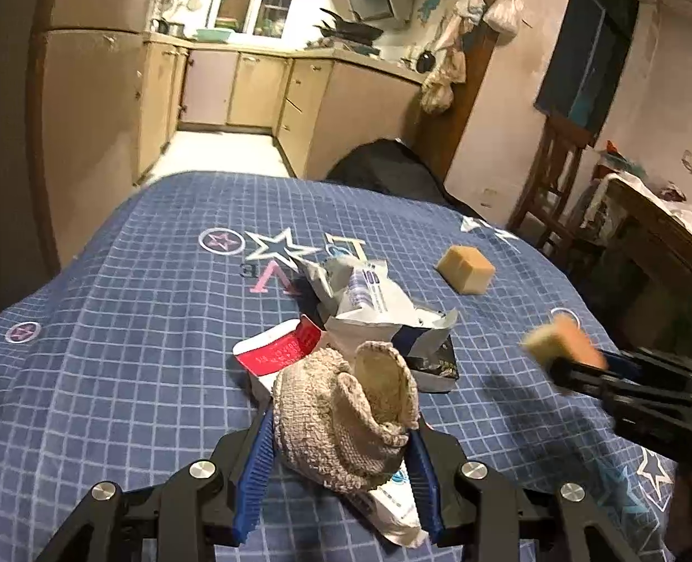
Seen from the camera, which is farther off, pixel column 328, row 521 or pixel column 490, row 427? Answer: pixel column 490, row 427
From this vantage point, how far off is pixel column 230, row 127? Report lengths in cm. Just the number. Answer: 272.5
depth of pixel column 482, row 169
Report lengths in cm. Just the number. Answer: 155.0
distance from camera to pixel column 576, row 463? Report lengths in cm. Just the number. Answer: 19.0
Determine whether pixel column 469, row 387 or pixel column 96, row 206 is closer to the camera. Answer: pixel column 469, row 387
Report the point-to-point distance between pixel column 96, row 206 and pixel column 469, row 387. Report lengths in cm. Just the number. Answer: 101.7
